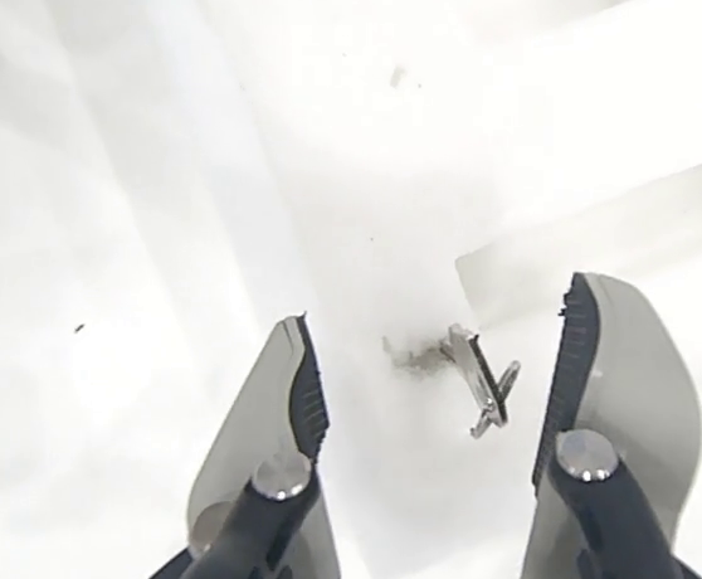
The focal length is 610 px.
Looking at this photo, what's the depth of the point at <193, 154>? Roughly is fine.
Approx. 19 centimeters.
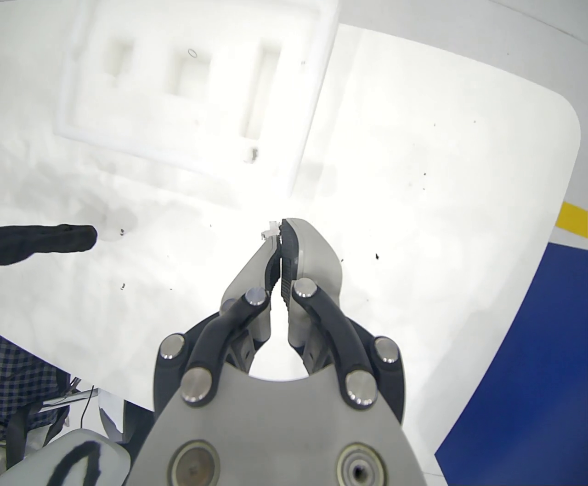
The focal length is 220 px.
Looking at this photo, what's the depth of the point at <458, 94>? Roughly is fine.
Approx. 23 centimeters.
